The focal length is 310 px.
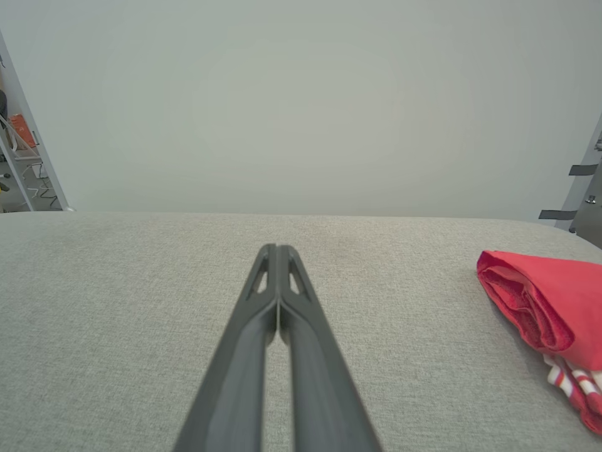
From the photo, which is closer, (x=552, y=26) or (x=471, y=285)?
(x=471, y=285)

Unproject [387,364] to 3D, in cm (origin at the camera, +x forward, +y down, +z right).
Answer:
(24.5, 10.6, 6.6)

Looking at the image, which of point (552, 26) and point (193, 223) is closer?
point (193, 223)

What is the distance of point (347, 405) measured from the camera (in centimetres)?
5.8

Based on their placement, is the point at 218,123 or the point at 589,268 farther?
the point at 218,123

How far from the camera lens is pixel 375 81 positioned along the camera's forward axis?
1.849 feet

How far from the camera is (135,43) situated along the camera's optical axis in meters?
0.570

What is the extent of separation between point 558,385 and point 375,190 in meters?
0.474

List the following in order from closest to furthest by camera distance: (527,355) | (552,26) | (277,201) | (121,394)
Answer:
1. (121,394)
2. (527,355)
3. (552,26)
4. (277,201)

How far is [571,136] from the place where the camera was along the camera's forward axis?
0.578 meters

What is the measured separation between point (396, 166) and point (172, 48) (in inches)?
19.55

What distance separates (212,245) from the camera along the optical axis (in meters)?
0.391

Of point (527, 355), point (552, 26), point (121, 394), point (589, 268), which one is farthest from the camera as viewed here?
point (552, 26)

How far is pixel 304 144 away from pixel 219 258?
353 mm

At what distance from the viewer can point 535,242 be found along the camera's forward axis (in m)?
0.425

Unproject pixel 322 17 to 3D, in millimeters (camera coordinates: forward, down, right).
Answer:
(523, -353, 37)

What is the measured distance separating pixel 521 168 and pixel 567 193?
4.13 inches

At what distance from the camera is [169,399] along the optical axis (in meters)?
0.214

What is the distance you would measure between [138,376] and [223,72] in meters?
0.544

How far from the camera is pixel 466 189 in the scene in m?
0.645

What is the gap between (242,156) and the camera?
660mm

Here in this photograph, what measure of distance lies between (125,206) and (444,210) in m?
0.766

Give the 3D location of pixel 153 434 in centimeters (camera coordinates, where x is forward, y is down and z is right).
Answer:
(19.4, 14.0, -9.8)
